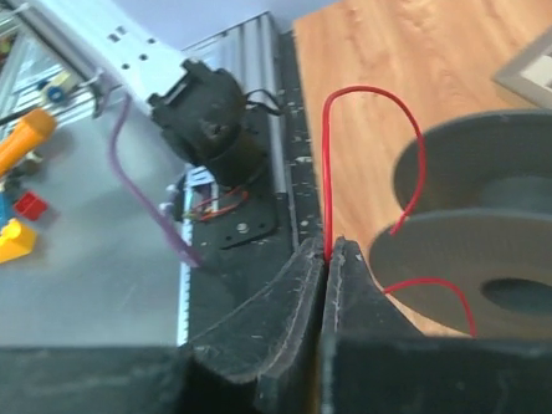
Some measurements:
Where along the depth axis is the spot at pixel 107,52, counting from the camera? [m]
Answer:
0.500 metres
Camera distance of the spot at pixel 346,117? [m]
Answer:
0.611 metres
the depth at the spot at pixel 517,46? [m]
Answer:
0.545 metres
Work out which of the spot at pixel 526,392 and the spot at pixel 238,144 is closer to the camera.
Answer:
The spot at pixel 526,392
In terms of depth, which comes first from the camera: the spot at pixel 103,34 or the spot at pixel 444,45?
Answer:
The spot at pixel 103,34
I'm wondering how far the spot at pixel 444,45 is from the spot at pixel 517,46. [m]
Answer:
0.086 metres
